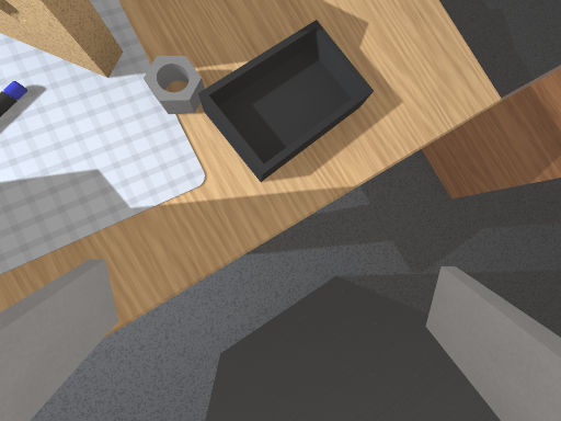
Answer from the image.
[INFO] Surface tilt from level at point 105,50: 90 degrees
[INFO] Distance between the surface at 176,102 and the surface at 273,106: 6.8 cm
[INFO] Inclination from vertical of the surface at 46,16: 0 degrees
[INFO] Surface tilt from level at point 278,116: 0 degrees
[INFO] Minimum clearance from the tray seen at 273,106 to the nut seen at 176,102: 0.5 cm
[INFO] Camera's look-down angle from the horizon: 79 degrees
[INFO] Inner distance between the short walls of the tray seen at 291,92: 9.6 cm
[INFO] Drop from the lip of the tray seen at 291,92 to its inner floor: 1.7 cm
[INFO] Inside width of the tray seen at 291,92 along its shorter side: 5.8 cm
